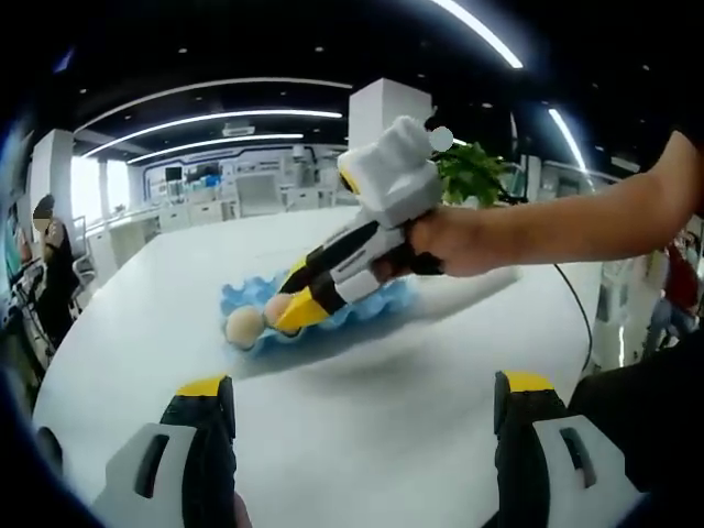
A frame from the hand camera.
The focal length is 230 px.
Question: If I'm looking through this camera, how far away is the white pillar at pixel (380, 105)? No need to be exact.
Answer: 9 ft

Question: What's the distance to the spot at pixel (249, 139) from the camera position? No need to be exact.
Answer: 17 ft

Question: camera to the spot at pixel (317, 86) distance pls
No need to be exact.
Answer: 11 ft

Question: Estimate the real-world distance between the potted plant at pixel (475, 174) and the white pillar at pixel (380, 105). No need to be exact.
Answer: 10 ft

